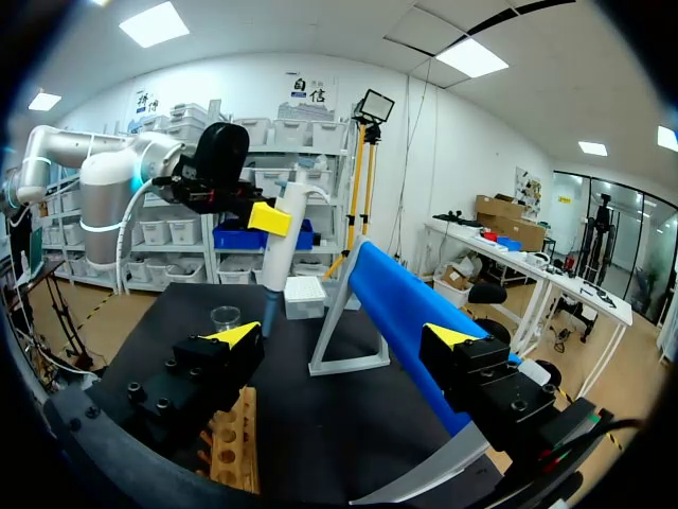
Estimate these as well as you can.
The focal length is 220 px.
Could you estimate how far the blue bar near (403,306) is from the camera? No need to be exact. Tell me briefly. It's 0.2 m away.
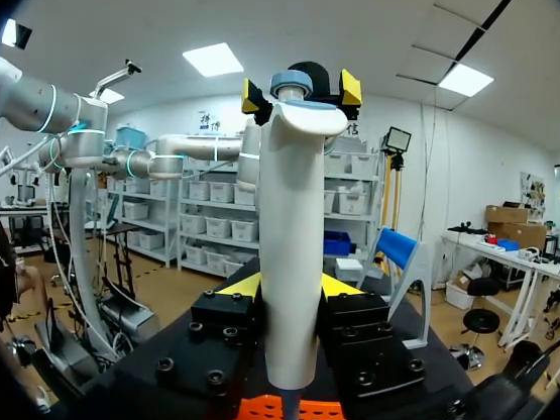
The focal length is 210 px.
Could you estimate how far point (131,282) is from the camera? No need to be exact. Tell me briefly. It's 1.5 m away.
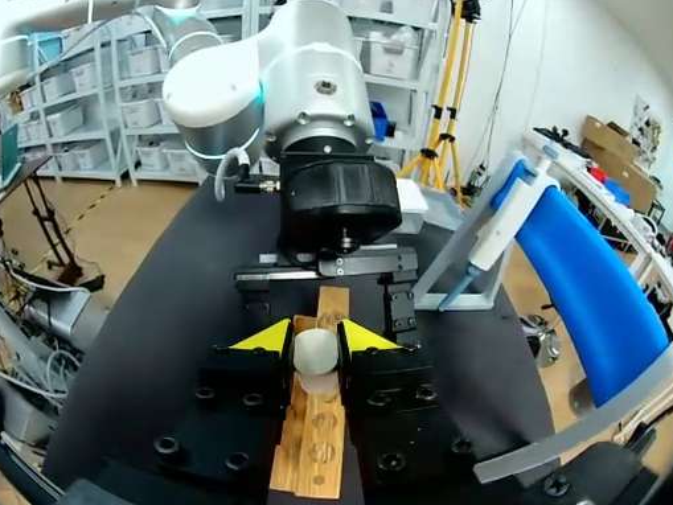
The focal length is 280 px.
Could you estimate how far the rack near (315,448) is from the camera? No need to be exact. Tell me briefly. It's 0.2 m away.
